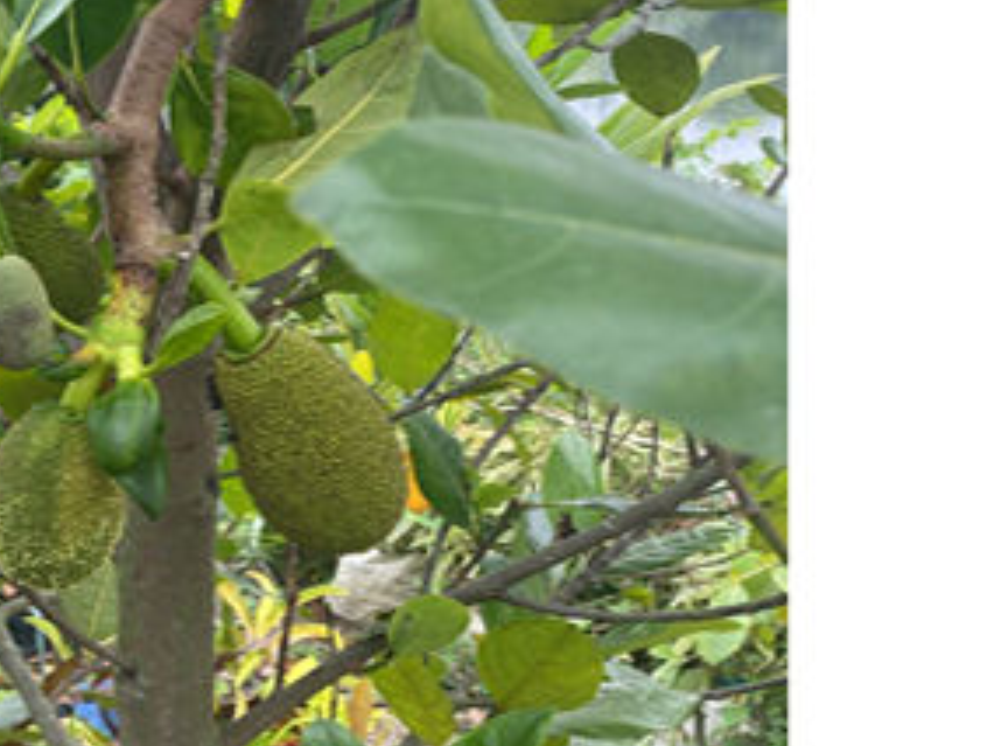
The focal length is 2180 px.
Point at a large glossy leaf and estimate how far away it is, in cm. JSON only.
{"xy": [579, 267], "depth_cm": 72.0}
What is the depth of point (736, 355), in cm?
71.4
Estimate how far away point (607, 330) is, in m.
0.71
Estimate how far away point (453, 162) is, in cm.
72.7
